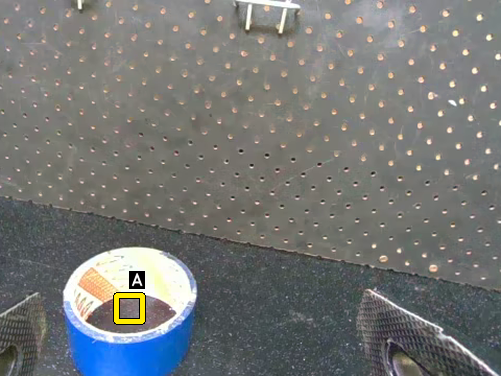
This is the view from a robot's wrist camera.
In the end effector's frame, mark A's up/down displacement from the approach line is 144 mm down.
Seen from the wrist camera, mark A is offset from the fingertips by 62 mm to the left.
